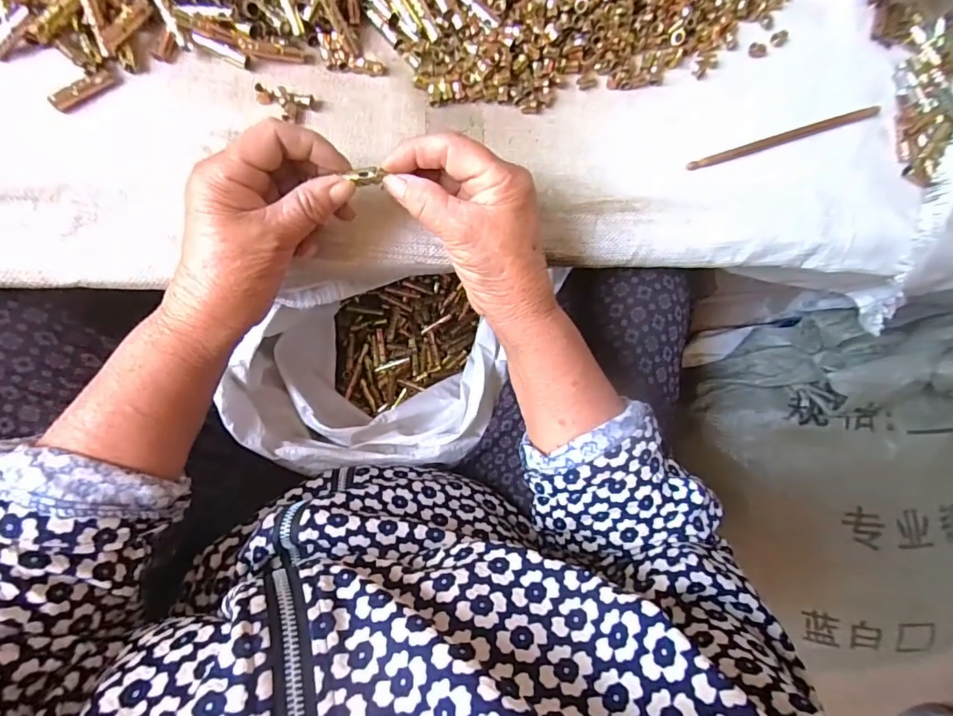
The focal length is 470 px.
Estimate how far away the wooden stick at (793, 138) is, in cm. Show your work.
Endpoints: (686, 169), (880, 109)
Real size ~ 16.1 cm
Apparent size = sqrt((880 - 686)**2 + (169 - 109)**2) = 203 px
Distance from the camera = focal length * real size / apparent size = 470 * 16.1 / 203 = 37.3 cm
